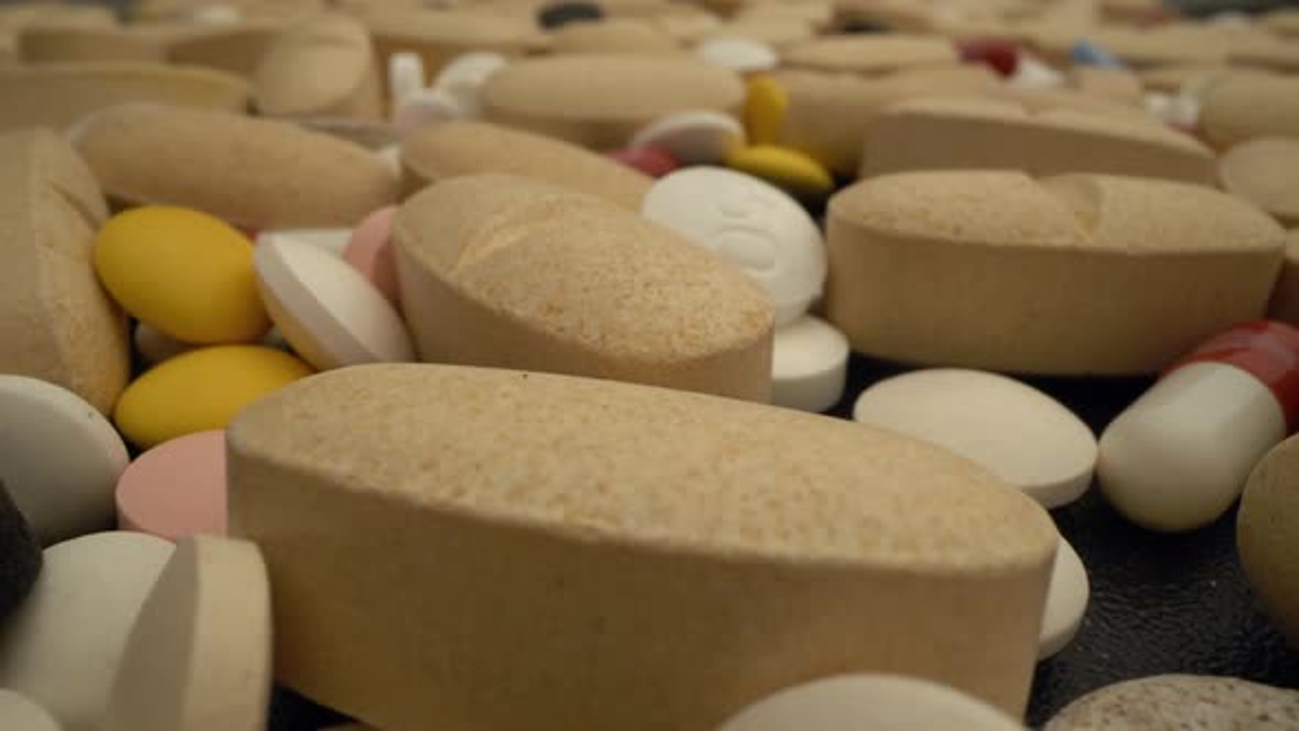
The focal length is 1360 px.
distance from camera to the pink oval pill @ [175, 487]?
4.4 centimetres
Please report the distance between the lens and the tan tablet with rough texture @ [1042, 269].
5.3 centimetres
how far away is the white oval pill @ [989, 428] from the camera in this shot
4.9 centimetres
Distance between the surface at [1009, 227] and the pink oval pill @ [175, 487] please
3.2 centimetres
